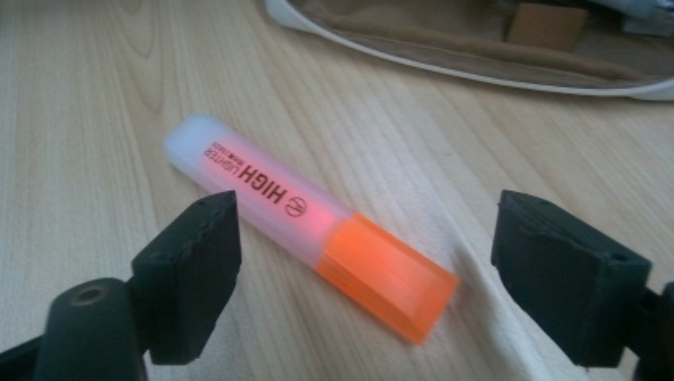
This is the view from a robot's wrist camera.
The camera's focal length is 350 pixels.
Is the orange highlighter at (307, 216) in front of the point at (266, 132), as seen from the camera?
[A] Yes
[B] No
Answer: A
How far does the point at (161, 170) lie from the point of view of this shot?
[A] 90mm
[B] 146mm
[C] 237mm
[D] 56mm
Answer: B
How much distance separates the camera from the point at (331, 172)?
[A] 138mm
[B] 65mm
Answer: A
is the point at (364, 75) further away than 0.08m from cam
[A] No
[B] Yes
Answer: B
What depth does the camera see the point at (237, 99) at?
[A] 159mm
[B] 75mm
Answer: A
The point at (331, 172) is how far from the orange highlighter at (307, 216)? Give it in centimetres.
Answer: 2.8cm
